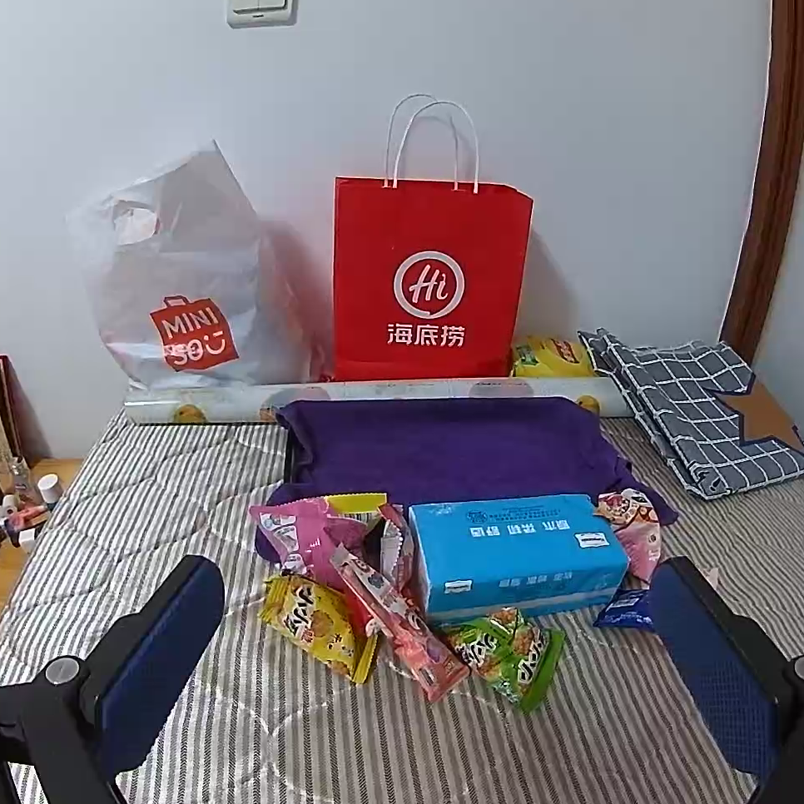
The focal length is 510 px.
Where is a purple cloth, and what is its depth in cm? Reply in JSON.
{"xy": [407, 450], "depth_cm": 55.2}
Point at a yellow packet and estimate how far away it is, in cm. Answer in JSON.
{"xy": [305, 612], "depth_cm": 30.6}
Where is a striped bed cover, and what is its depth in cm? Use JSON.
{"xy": [287, 788], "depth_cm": 23.0}
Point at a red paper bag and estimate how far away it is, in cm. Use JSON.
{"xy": [430, 258], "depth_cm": 58.1}
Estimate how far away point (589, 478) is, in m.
0.52
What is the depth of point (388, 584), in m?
0.31
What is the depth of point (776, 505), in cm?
51.1
